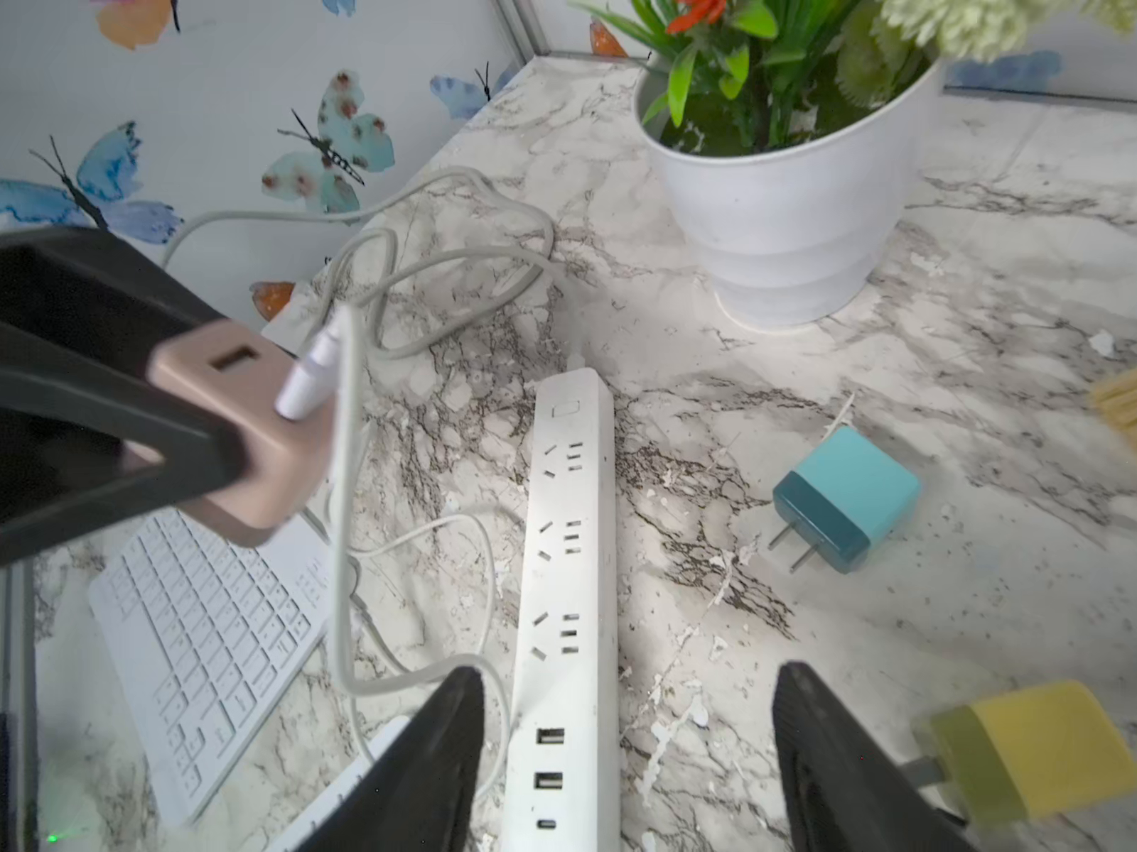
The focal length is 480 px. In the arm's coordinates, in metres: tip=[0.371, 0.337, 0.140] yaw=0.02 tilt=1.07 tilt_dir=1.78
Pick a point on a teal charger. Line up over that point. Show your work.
Teal charger: pixel (845, 498)
Going straight down, the gripper lands at: (719, 726)
Error right in the picture ≈ 0.064 m
Error up in the picture ≈ 0.074 m
Picture right, in the arm's axes = (cos(yaw), sin(yaw)) = (cos(0.02), sin(0.02)) = (1.000, 0.020)
Picture up, in the arm's axes = (-sin(yaw), cos(yaw)) = (-0.020, 1.000)
Move = error right · picture right + error up · picture up = 0.064 · (1.000, 0.020) + 0.074 · (-0.020, 1.000) = (0.063, 0.075) m
New position = tip + move = (0.371, 0.337) + (0.063, 0.075) = (0.434, 0.412) m
Length of the move = √(0.063² + 0.075²) = 0.098 m
Lined up already (within 0.02 m)? 0.098 ≥ 0.02, so no
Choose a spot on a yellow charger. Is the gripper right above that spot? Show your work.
Yellow charger: pixel (1037, 743)
Going straight down, the gripper lands at: (719, 726)
Error right in the picture ≈ 0.097 m
Error up in the picture ≈ -0.007 m
Picture right, in the arm's axes = (cos(yaw), sin(yaw)) = (cos(0.02), sin(0.02)) = (1.000, 0.020)
Picture up, in the arm's axes = (-sin(yaw), cos(yaw)) = (-0.020, 1.000)
Move = error right · picture right + error up · picture up = 0.097 · (1.000, 0.020) + (-0.007) · (-0.020, 1.000) = (0.097, -0.005) m
New position = tip + move = (0.371, 0.337) + (0.097, -0.005) = (0.468, 0.332) m
Length of the move = √(0.097² + (-0.005)²) = 0.097 m
Lined up (within 0.02 m)? 0.097 ≥ 0.02, so no
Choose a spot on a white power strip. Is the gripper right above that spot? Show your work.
White power strip: pixel (568, 516)
Going straight down, the gripper lands at: (719, 726)
Error right in the picture ≈ -0.061 m
Error up in the picture ≈ 0.084 m
Picture right, in the arm's axes = (cos(yaw), sin(yaw)) = (cos(0.02), sin(0.02)) = (1.000, 0.020)
Picture up, in the arm's axes = (-sin(yaw), cos(yaw)) = (-0.020, 1.000)
Move = error right · picture right + error up · picture up = -0.061 · (1.000, 0.020) + 0.084 · (-0.020, 1.000) = (-0.063, 0.083) m
New position = tip + move = (0.371, 0.337) + (-0.063, 0.083) = (0.308, 0.420) m
Length of the move = √((-0.063)² + 0.083²) = 0.104 m
Lined up (within 0.02 m)? 0.104 ≥ 0.02, so no
